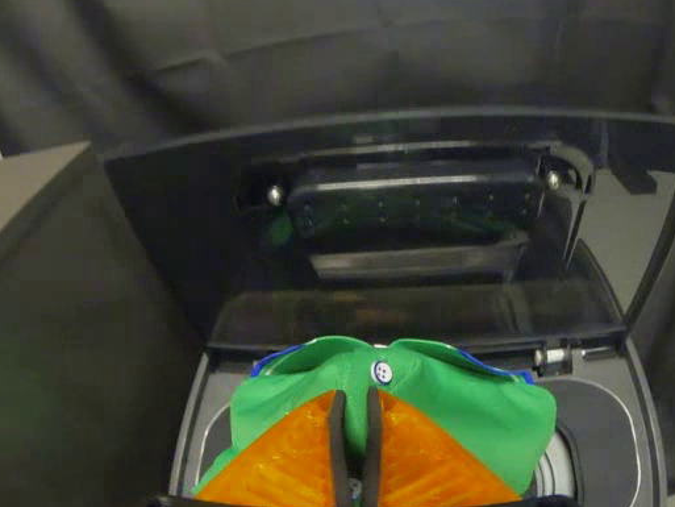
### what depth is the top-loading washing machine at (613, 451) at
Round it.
Approx. 10 inches

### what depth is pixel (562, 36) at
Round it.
Approx. 23 inches

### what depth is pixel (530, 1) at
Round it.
Approx. 22 inches

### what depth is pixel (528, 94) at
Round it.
Approx. 26 inches

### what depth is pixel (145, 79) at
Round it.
Approx. 28 inches

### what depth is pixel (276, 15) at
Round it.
Approx. 25 inches

